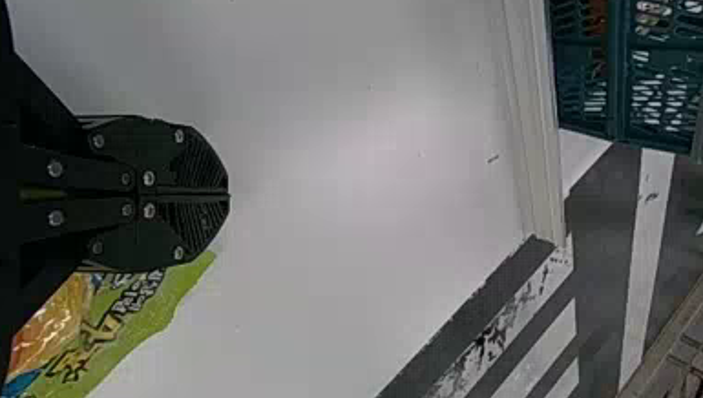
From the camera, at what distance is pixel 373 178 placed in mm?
293

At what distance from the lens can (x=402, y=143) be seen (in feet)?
0.98

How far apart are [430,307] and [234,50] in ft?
0.99

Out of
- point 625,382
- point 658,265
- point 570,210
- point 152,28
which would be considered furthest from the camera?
point 625,382

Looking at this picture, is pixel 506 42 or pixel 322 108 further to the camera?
pixel 506 42

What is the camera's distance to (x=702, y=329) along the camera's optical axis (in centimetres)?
608.4

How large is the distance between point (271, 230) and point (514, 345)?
105.95 inches

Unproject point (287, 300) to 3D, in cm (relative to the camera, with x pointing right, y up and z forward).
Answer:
(-4.6, -7.2, 28.4)

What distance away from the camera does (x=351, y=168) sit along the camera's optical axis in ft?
0.91

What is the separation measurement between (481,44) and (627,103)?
13.1 cm

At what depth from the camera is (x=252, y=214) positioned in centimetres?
24.4

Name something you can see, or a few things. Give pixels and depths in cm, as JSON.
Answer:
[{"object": "green bag", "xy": [139, 338], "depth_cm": 22.5}]

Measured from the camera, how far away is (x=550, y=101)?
32.1 cm

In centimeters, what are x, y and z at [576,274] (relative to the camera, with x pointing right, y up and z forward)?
(155.6, -52.5, 274.2)

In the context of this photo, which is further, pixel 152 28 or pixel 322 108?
pixel 322 108

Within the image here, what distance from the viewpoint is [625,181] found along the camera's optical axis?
104.71 inches

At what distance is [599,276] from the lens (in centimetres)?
304.8

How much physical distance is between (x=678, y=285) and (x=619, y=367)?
1.38 metres
